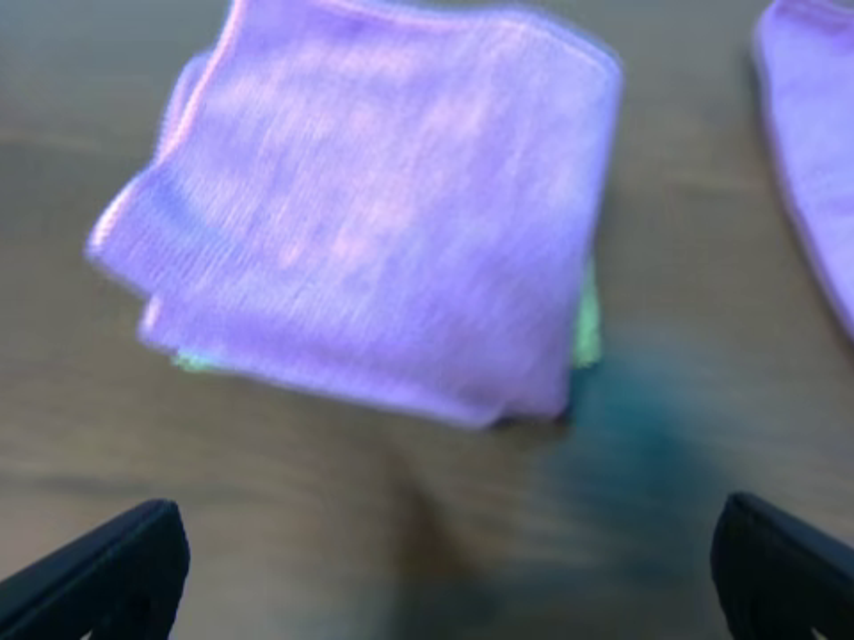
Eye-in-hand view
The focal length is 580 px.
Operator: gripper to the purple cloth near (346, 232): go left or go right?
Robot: left
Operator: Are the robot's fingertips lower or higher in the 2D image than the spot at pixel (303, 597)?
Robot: higher
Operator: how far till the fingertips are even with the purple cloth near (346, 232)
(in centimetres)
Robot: 10.3 centimetres
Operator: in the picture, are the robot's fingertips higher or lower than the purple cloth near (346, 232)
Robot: lower
